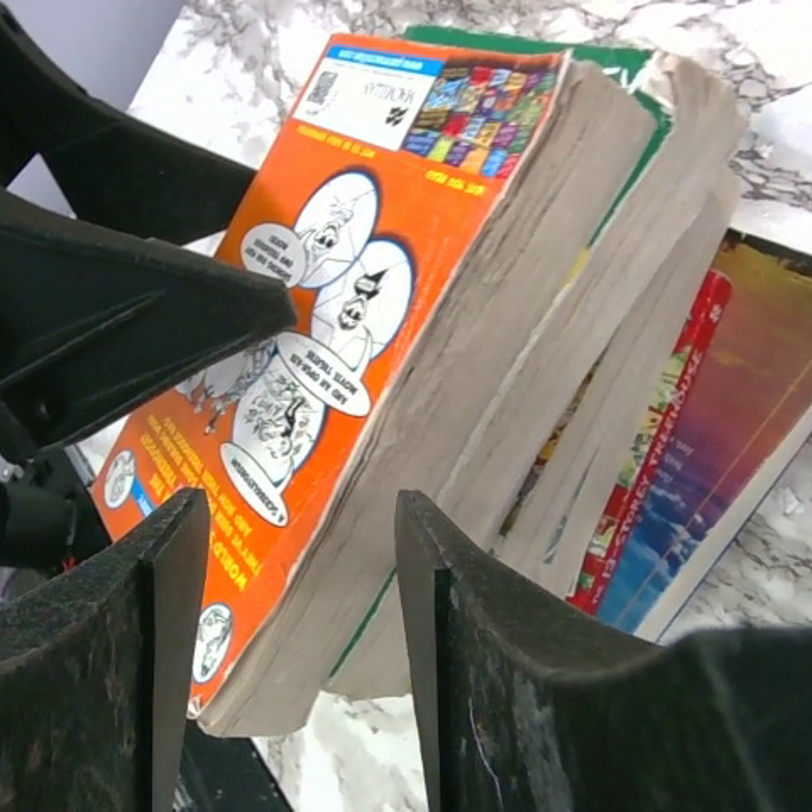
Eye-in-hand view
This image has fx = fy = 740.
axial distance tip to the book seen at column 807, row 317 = 10.5 cm
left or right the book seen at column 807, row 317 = Right
